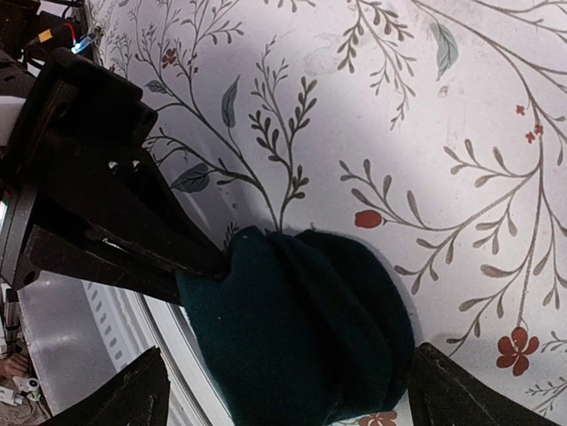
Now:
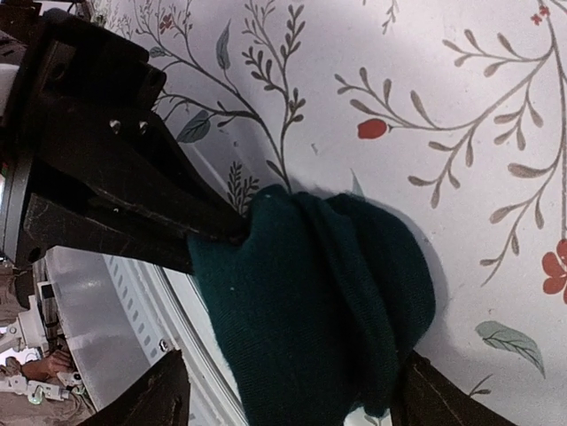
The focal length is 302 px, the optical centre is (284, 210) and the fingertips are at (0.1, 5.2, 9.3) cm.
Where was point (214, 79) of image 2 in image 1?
[217, 134]
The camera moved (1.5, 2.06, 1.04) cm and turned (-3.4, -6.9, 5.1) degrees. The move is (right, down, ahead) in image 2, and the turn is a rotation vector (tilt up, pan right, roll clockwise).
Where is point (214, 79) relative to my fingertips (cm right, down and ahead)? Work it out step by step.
In image 1: (217, 134)
Lens distortion: too large to triangulate
Estimated depth: about 14.0 cm
Right of the camera: about -3.5 cm
Down from the camera: about -6.6 cm
Offset = (right, down, depth) - fingertips = (-3.5, -6.6, 14.0) - (0.1, 5.2, 9.3) = (-3.6, -11.8, 4.7) cm
Is that point where the fingertips would close? no
